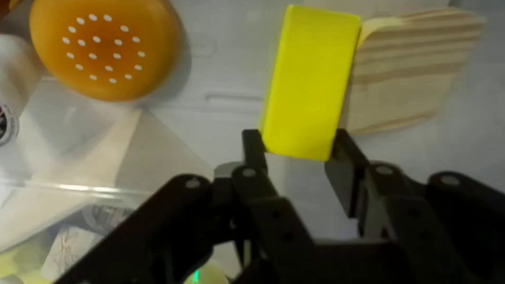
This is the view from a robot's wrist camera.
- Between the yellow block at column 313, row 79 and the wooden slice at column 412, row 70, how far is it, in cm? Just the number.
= 6.1
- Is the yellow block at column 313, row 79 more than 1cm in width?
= Yes
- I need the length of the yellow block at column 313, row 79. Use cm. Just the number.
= 6.0
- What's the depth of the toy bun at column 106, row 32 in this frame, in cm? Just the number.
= 17.5
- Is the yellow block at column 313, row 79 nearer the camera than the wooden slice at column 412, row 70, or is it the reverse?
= yellow block
